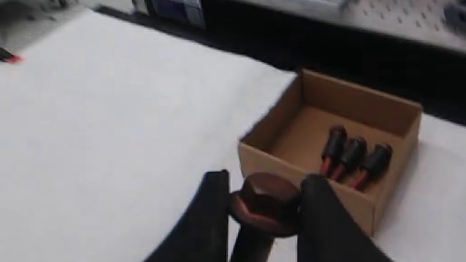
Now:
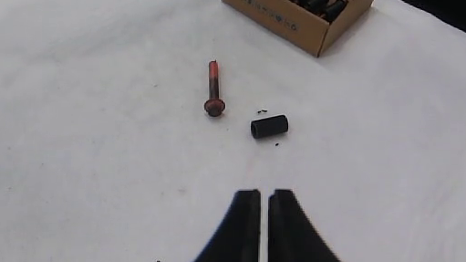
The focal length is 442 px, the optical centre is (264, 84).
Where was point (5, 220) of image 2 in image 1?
out of view
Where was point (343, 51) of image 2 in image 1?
[400, 216]
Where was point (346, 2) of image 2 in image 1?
[389, 150]
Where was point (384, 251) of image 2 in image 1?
out of view
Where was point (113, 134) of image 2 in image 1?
out of view
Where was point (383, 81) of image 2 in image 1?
[464, 253]
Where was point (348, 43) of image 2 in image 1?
[404, 202]
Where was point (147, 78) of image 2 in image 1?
out of view
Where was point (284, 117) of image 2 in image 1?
out of view
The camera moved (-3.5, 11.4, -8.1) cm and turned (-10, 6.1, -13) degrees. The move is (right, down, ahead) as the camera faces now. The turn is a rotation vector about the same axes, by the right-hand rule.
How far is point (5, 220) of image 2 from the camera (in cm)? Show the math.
Match in image 1: out of view, so can't triangulate
Depth ≈ 35.1 cm
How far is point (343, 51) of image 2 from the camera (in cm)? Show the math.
Match in image 1: (400, 216)
Lens distortion: small
Without the rotation = (400, 216) rotated by (10, -6.1, 13) degrees = (324, 154)
Parallax in y = 154 - 51 = 103 px
Pixels from centre = 154 - 84 = 70 px
Depth = (focal length * move down - pixels from centre * move ahead) / parallax = (442 * 11.4 - 70 * (-8.1)) / 103 = (5038.8 - (-567)) / 103 = 5605.8 / 103 = 54.4 cm
